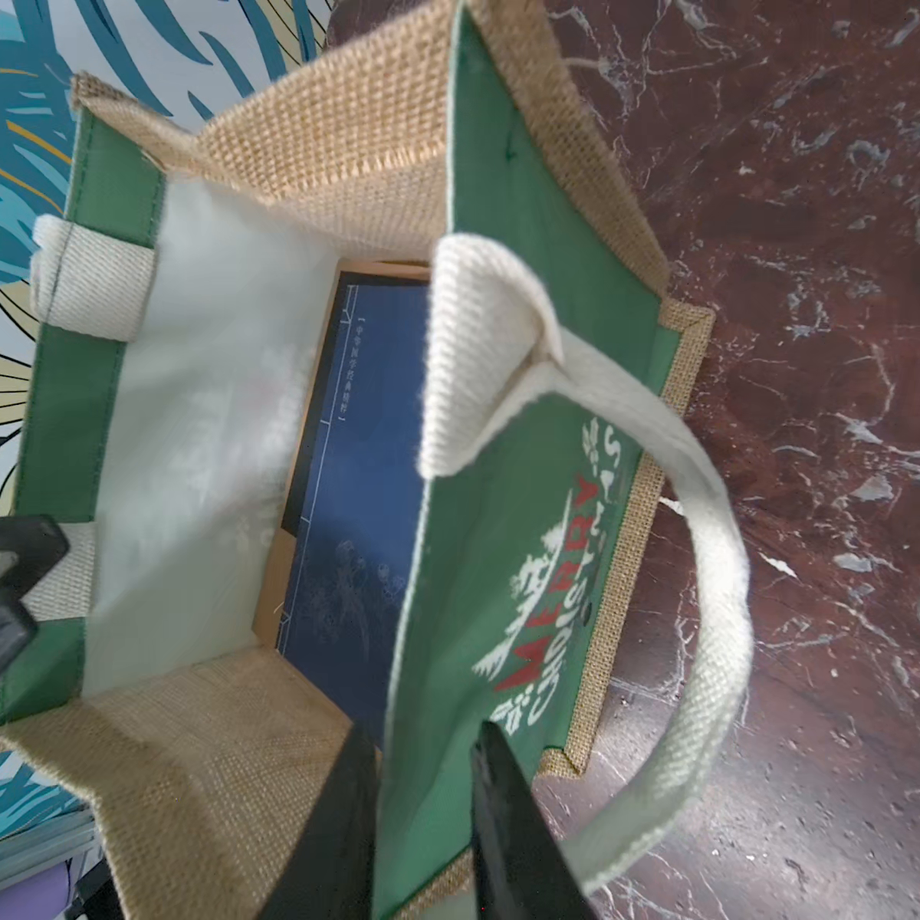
TCP approach offset of the canvas bag located at (425, 148) ... 3.2in
in-plane offset from the tool axis to the canvas bag located at (425, 148) ... 0.0in to the right; 3.7in up
